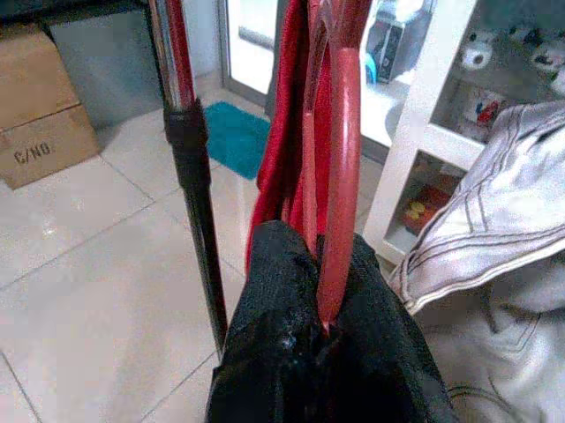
Operator: how much further is the spot at [229, 39] than the spot at [8, 190] from the cam
Robot: 39.8 centimeters.
Operator: Tell me the distance from the viewpoint to the spot at [158, 42].
Robot: 21.6 centimeters.
Operator: The spot at [192, 113] — depth?
Robot: 25.1 centimeters.
Operator: What's the distance to the spot at [374, 306] from the camera position?
Robot: 6.3 centimeters.
Operator: How far is the spot at [374, 306] located from the spot at [320, 318]?
Robot: 1.0 centimeters.
Operator: Is the camera more than 4 centimeters away from the spot at [320, 318]?
Robot: Yes.
Operator: Kindly provide the distance between the spot at [8, 190] and the spot at [192, 113].
Robot: 133.6 centimeters.
Operator: what depth is the spot at [547, 94] at
Robot: 62.7 centimeters.
